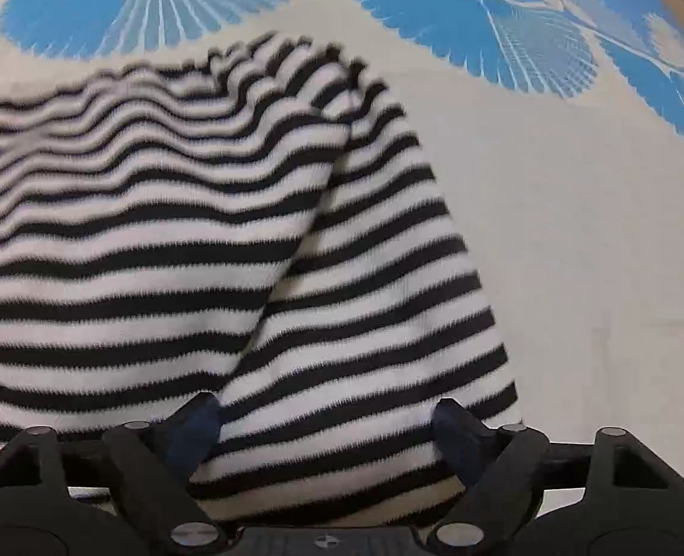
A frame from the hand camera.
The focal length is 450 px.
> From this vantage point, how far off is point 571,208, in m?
0.264
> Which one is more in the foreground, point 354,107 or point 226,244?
point 226,244
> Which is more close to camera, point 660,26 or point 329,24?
point 329,24
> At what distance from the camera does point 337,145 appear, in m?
0.171
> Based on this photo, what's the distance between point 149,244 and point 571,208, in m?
0.249
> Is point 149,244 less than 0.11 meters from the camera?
No.
